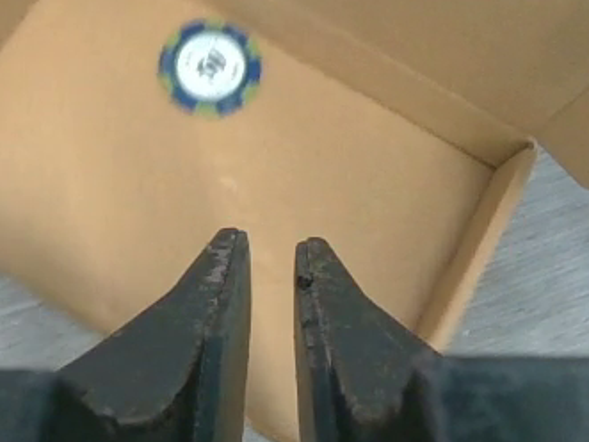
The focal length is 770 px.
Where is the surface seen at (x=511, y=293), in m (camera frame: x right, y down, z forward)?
(0.082, 0.027, 0.296)

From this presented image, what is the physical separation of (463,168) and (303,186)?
64mm

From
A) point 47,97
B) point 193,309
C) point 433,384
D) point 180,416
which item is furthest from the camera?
point 47,97

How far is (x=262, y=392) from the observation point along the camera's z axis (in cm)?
27.7

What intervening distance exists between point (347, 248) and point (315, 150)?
4.0cm

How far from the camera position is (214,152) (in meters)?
0.294

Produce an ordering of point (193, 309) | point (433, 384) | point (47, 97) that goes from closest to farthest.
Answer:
1. point (433, 384)
2. point (193, 309)
3. point (47, 97)

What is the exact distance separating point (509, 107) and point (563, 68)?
0.034m

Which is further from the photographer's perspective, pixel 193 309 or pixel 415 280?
pixel 415 280

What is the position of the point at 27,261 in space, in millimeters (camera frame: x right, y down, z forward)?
(-97, 14, 279)

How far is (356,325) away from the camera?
0.323 ft

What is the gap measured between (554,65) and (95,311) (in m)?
0.176

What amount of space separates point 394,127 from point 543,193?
6.5cm

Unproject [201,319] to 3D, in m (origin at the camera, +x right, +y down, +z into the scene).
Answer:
(-0.012, 0.013, 0.101)

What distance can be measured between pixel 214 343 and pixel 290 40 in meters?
0.218

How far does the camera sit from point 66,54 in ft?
0.972

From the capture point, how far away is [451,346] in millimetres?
289

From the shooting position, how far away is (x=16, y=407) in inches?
1.37

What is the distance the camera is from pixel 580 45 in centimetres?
21.0

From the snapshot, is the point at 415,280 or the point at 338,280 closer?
the point at 338,280

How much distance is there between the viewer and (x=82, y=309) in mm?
278

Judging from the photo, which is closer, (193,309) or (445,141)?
(193,309)

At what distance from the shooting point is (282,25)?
0.288m
